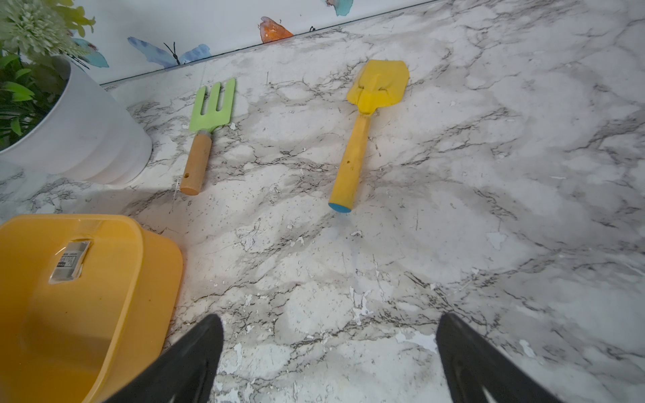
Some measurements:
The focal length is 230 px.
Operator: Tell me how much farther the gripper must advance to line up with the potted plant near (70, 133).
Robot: 189mm
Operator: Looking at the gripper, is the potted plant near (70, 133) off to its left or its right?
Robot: left
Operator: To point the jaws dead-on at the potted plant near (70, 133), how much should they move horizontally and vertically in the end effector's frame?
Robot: left 283mm / up 38mm
